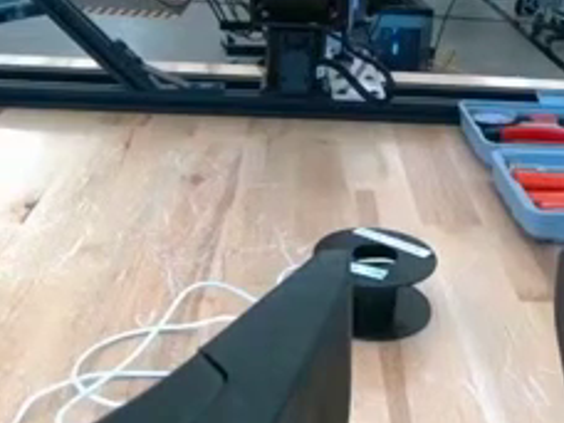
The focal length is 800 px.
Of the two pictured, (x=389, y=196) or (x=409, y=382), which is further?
(x=389, y=196)

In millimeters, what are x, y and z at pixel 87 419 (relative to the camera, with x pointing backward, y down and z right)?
(-370, 91, -84)

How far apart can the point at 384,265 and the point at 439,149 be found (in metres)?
0.288

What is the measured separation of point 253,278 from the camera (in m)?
0.485

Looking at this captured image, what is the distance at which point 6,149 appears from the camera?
2.195 ft

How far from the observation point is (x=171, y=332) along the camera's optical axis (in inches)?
17.06

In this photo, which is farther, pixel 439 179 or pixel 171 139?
pixel 171 139

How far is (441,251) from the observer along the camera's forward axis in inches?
20.51

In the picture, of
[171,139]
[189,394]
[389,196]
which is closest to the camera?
[189,394]

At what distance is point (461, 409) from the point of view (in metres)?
0.375

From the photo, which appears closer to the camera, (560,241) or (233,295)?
(233,295)

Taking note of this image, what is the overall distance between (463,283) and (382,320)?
0.081m

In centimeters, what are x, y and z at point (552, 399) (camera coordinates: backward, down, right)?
(-38.0, 9.2, 13.3)

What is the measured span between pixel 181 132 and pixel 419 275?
0.350 meters

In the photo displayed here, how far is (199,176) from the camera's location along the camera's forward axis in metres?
0.625

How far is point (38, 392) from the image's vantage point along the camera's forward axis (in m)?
0.390

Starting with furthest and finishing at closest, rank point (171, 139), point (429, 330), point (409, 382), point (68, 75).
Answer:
1. point (68, 75)
2. point (171, 139)
3. point (429, 330)
4. point (409, 382)

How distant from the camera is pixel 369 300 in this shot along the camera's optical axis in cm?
42.5

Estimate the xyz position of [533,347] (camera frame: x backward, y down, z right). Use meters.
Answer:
(-0.421, 0.074, 0.136)

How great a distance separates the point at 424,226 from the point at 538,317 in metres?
0.129

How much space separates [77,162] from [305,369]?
1.982 ft

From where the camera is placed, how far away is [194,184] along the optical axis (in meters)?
0.616

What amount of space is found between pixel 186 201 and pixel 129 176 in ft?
0.202
